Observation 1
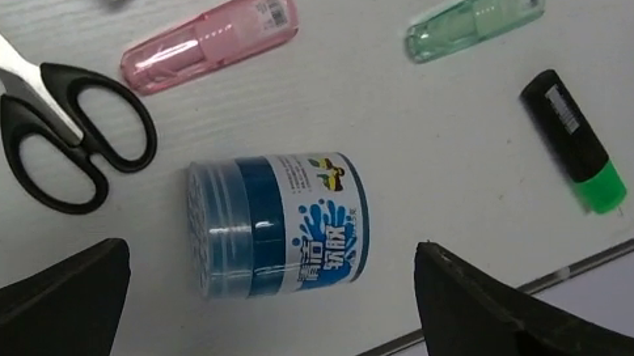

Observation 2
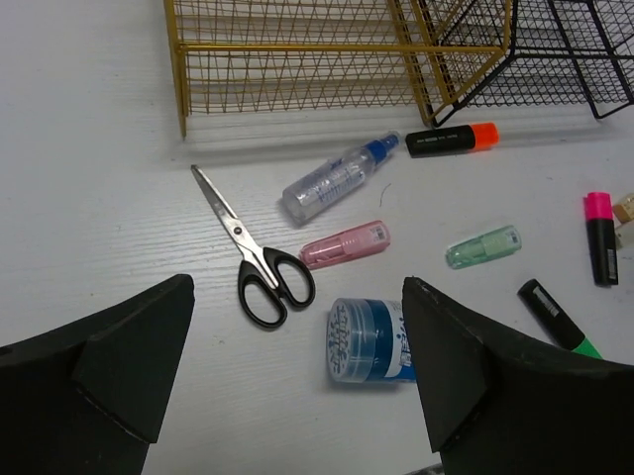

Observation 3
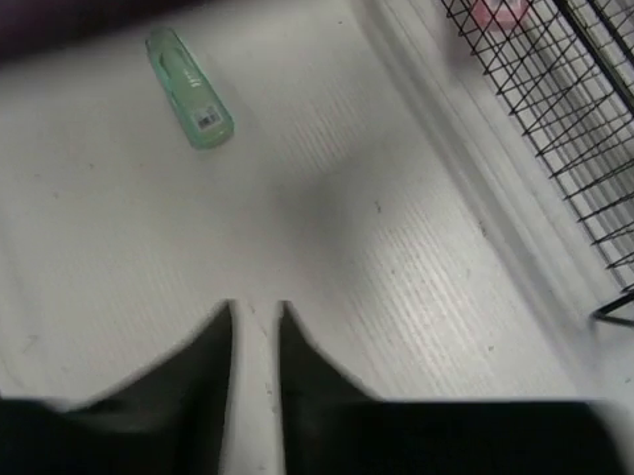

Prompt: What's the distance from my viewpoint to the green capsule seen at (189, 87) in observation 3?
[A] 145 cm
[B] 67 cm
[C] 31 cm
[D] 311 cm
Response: C

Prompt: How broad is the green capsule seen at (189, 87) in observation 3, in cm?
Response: 3 cm

